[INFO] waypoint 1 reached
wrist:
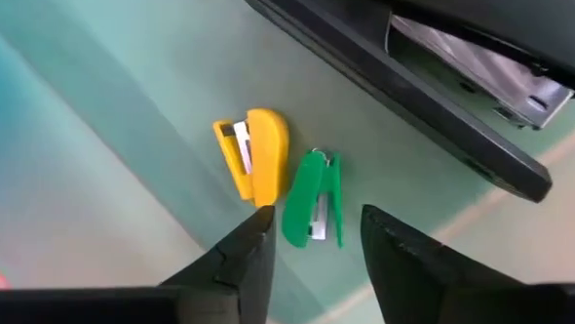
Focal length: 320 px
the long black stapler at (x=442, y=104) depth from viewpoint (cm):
9.7
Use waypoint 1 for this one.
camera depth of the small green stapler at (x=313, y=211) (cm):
12.5
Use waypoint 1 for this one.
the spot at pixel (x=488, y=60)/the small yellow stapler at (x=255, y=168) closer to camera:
spot at pixel (x=488, y=60)
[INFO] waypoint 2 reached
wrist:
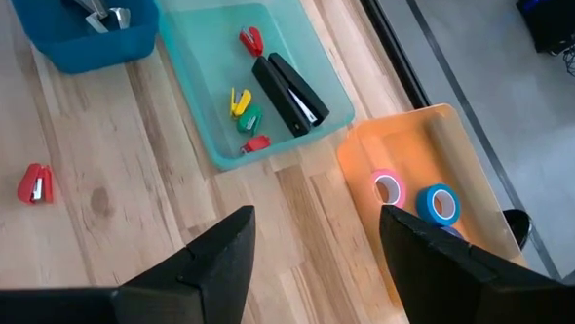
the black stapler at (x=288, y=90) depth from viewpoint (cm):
42.8
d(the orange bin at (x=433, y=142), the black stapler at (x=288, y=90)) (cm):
25.8
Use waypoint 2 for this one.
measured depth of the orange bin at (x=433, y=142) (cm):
51.0
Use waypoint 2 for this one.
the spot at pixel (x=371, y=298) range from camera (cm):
40.8
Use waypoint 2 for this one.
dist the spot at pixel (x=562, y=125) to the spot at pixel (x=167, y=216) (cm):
272.8
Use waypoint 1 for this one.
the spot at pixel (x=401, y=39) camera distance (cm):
10.9
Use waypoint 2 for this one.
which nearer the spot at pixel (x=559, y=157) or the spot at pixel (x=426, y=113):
spot at pixel (x=426, y=113)
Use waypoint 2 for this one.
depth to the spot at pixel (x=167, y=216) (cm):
35.7
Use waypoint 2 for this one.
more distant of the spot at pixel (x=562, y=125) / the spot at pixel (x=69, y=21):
spot at pixel (x=562, y=125)
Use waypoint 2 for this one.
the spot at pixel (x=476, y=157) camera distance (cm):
46.1
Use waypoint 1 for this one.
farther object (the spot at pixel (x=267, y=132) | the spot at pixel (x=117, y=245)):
spot at pixel (x=117, y=245)
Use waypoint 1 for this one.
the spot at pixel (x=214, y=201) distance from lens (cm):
15.4
